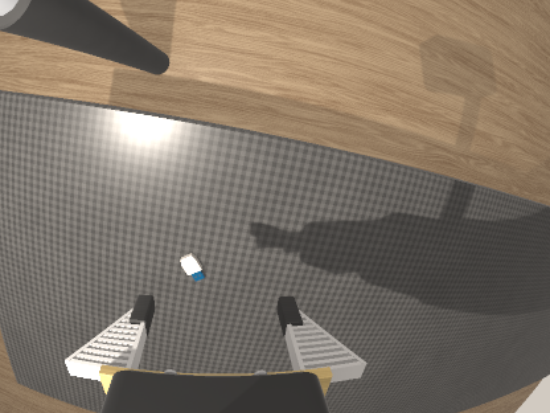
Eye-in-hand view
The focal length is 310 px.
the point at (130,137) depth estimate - 288 millimetres.
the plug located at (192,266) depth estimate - 338 millimetres.
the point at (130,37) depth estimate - 543 millimetres.
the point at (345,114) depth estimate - 1169 millimetres.
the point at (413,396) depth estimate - 524 millimetres.
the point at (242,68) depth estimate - 1052 millimetres.
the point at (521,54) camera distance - 1207 millimetres.
